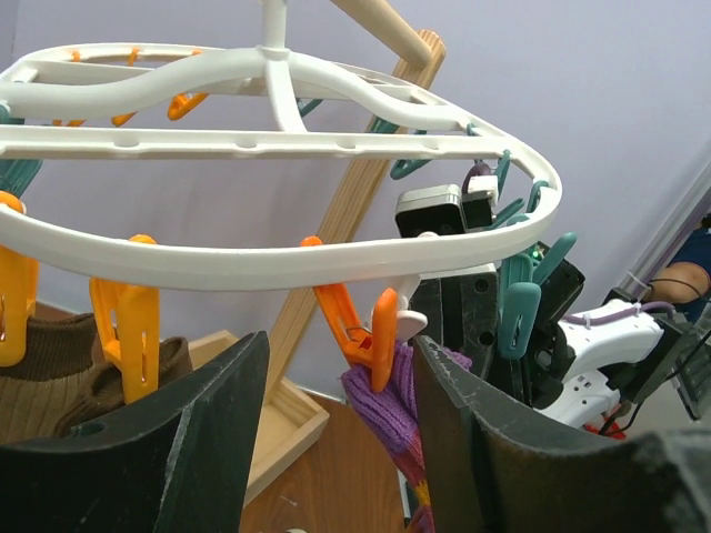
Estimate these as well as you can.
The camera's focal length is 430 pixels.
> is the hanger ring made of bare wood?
No, it's white plastic.
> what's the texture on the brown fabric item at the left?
Ribbed knit
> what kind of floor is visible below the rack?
It's a brown floor that looks like wood.
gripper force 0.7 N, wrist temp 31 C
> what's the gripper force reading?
The gripper force is 0.7 N.
> Depth to the orange clip near x=372, y=334, please. Measure in mm. Just the number.
183
